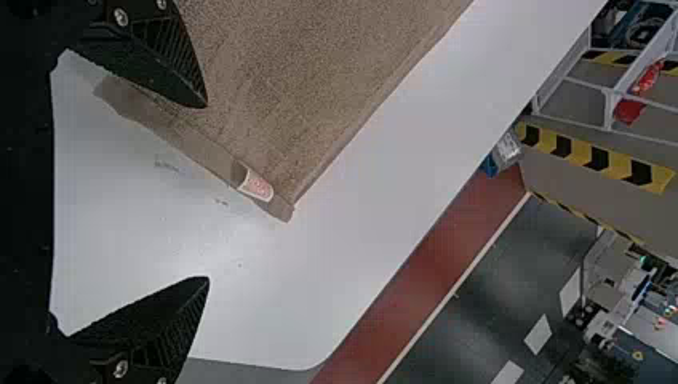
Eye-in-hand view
The z-distance from the camera to point (518, 220) is 2.94 m.
From the viewpoint of this photo, point (434, 204) is 0.44 m away.
Seen from the camera, point (82, 60) lies at a depth of 0.18 m.
In this image, the depth of point (552, 172) is roughly 2.23 m.
Point (560, 196) lies at roughly 2.44 m from the camera.
In this image, the depth of point (114, 290) is roughly 0.24 m.
